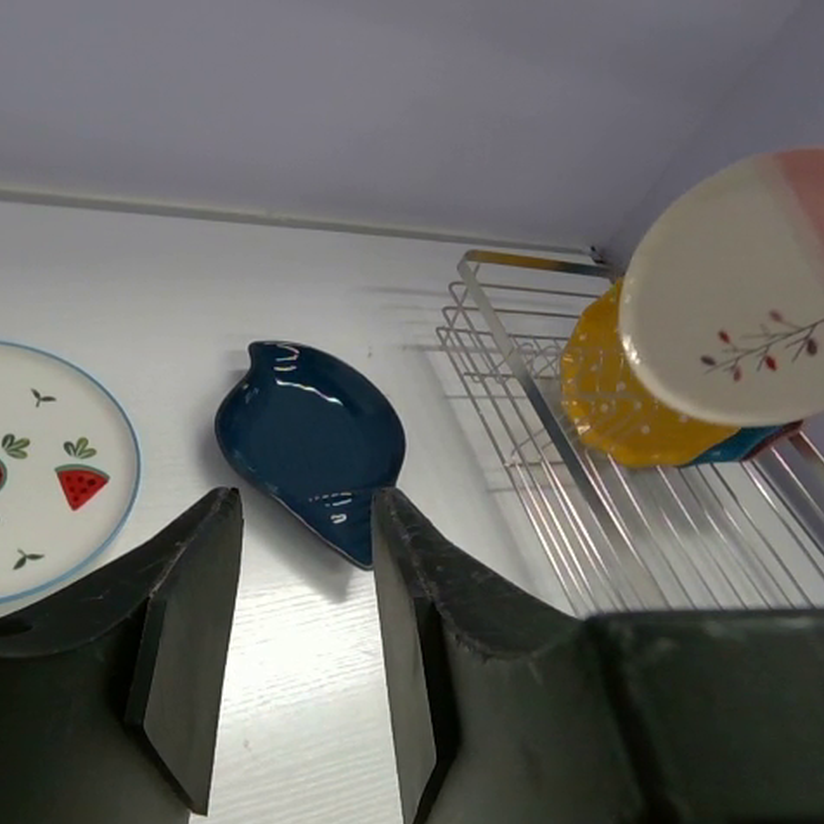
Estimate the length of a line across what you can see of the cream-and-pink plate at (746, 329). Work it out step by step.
Physical span ≈ 19.9 cm
Edges: (749, 160), (749, 424)
Apparent span = 424 − 160 = 264 px
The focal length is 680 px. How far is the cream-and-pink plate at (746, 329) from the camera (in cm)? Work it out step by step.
Depth = focal length × physical span / apparent span = 680 × 19.9 / 264 = 51.3 cm
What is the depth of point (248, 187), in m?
0.748
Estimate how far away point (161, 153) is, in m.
0.682
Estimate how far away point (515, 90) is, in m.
0.754
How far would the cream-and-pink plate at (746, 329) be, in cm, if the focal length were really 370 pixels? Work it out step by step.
Depth = focal length × physical span / apparent span = 370 × 19.9 / 264 = 27.9 cm
